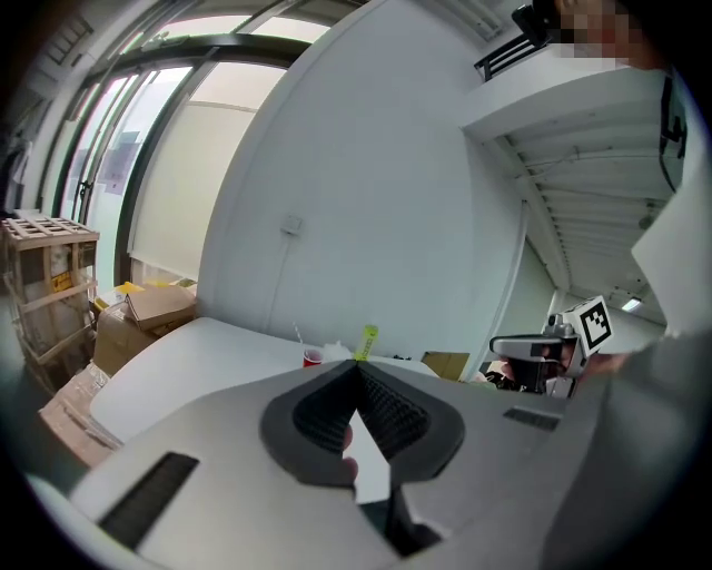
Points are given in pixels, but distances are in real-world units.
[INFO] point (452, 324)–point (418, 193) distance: 95.7 centimeters.
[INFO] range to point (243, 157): 53.6 centimeters.
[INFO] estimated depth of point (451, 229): 97.4 centimeters.
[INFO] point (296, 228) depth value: 68.4 centimeters.
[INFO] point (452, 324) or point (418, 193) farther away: Point (452, 324).
